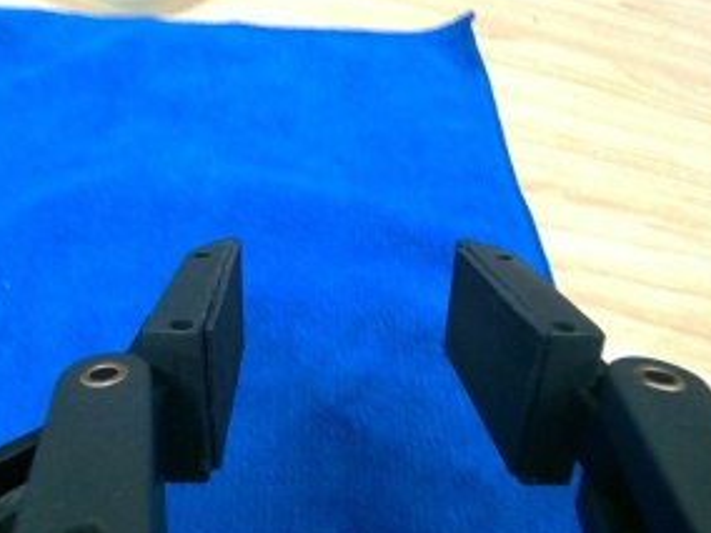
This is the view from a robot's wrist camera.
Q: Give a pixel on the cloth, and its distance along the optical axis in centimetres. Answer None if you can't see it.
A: (83, 191), 16.8 cm
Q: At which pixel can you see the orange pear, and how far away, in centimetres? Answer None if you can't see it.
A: None
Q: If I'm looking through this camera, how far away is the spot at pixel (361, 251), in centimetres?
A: 16.8 cm
